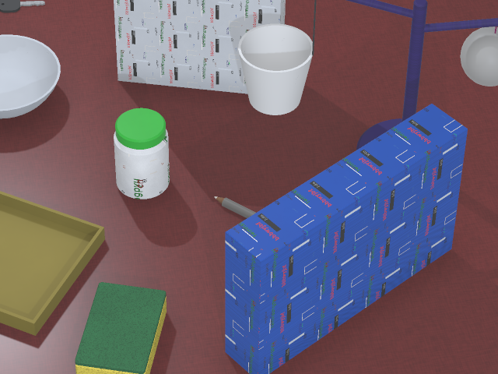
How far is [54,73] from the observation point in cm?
212.4

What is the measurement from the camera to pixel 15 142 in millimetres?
2081

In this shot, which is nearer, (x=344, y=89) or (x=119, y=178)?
(x=119, y=178)

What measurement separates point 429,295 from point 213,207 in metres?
0.27

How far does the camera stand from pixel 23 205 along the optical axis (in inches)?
78.19

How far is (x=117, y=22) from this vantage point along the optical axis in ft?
6.87

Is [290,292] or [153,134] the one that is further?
[153,134]

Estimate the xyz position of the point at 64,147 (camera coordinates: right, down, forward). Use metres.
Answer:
(-0.220, -0.047, 2.075)

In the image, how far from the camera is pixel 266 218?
1735 millimetres

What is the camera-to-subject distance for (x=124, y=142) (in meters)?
1.96

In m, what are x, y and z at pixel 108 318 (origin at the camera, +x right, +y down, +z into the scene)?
(-0.149, 0.139, 1.842)

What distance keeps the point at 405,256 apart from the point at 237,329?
0.713 ft

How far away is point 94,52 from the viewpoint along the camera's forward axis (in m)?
2.20

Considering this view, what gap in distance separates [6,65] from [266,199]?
1.280ft

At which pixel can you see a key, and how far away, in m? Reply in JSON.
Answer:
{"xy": [17, 5], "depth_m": 2.261}

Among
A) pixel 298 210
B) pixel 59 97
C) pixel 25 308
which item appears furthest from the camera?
pixel 59 97

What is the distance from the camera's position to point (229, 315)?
1.80 metres

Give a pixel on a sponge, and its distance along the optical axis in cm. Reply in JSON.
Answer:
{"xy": [121, 330], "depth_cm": 183.0}

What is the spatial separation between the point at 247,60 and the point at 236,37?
0.289 feet
